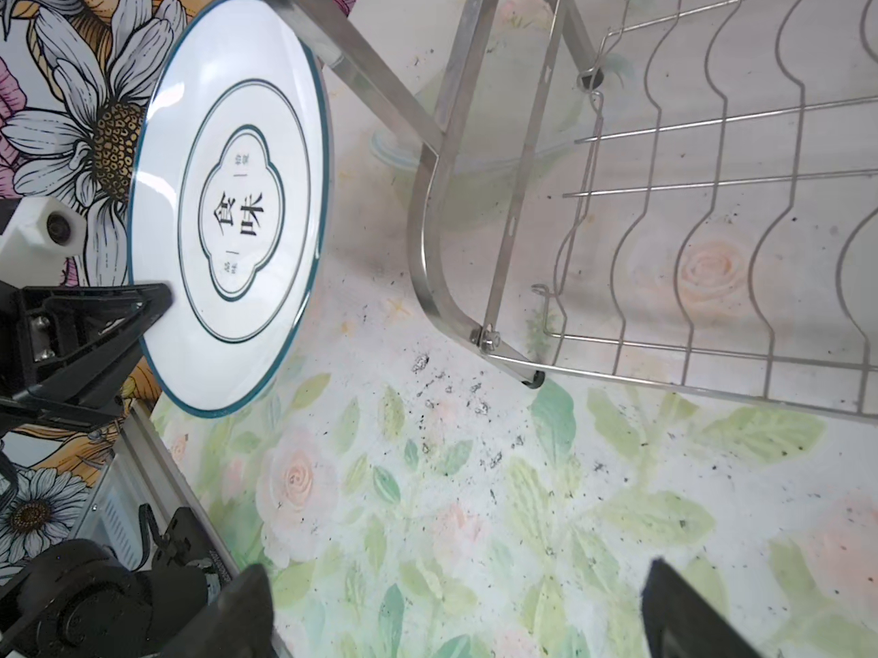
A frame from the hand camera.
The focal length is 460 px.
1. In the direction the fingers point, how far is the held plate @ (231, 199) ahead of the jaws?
7 in
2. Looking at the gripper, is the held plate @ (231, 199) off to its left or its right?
left
